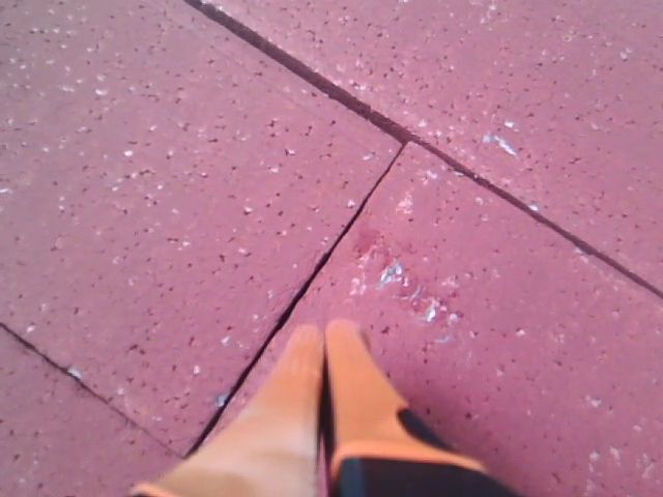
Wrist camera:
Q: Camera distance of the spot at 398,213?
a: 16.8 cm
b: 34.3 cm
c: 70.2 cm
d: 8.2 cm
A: a
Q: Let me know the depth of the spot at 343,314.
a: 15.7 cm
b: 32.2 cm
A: a
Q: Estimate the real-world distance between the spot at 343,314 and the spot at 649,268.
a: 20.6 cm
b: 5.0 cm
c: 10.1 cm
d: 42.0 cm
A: c
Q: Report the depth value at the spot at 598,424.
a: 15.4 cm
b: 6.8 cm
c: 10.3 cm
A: a
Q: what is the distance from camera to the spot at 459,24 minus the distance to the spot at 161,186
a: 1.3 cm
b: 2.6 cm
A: b
